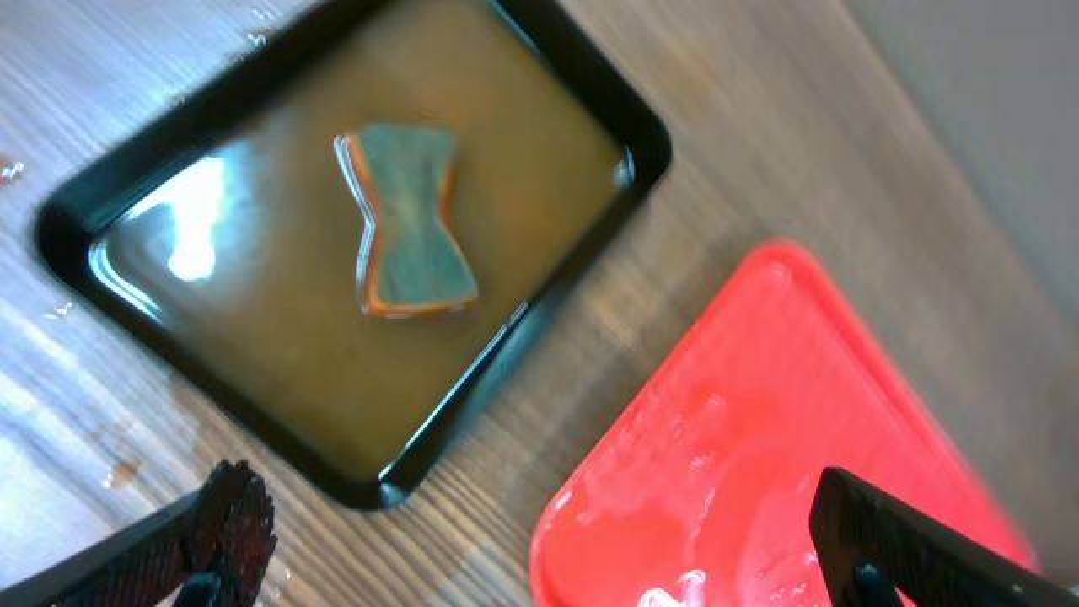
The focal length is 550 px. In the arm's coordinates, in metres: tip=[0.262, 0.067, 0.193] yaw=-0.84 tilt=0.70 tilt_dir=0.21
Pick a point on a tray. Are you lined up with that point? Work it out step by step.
Tray: at (361, 437)
Going straight down, the gripper lands at: (385, 419)
Offset right in the image: about -0.011 m
Offset up in the image: about -0.009 m
Image right, in the arm's axes = (cos(yaw), sin(yaw)) = (cos(-0.84), sin(-0.84)) = (0.667, -0.745)
Image up, in the arm's axes = (-sin(yaw), cos(yaw)) = (0.745, 0.667)
Move = offset right * image right + offset up * image up = -0.011 * (0.667, -0.745) + (-0.009) * (0.745, 0.667) = (-0.014, 0.002) m
Target = tip + move = (0.262, 0.067) + (-0.014, 0.002) = (0.248, 0.069) m
Distance to move = sqrt((-0.014)^2 + 0.002^2) = 0.014 m
Lined up (within 0.02 m)? 0.014 < 0.02, so yes
